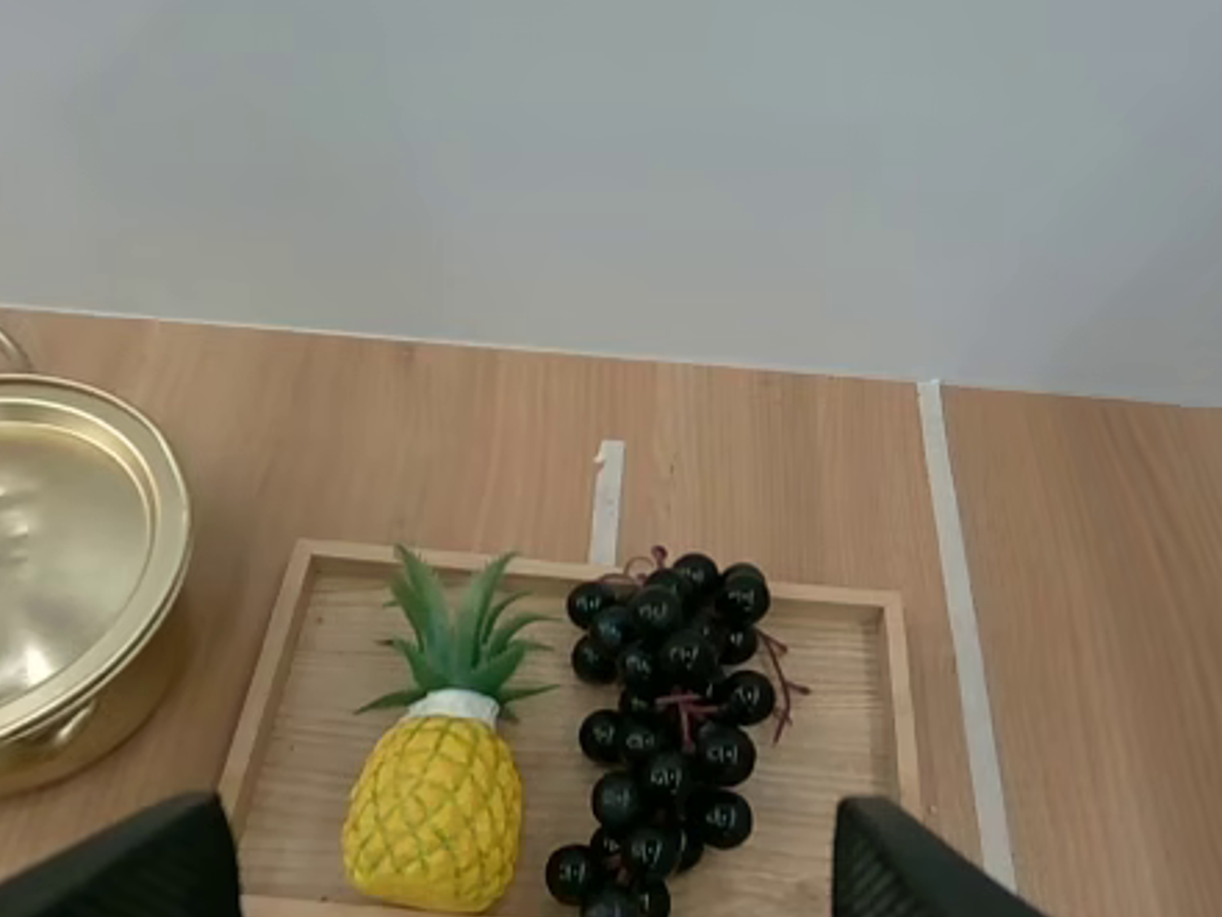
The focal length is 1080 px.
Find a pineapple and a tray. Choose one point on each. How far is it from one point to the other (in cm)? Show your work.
Pineapple: at (430, 838), depth ≈ 34.6 cm
Tray: at (749, 912), depth ≈ 39.4 cm
Offset in the image plane ≈ 11.4 cm
Depth offset = 39.4 - 34.6 = 4.8 cm
Total distance = √(offset in the image plane² + depth offset²) = √(11.4² + 4.8²) = 12.4 cm
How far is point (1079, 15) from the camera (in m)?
0.408
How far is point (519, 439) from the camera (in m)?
0.529
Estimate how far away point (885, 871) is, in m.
0.099
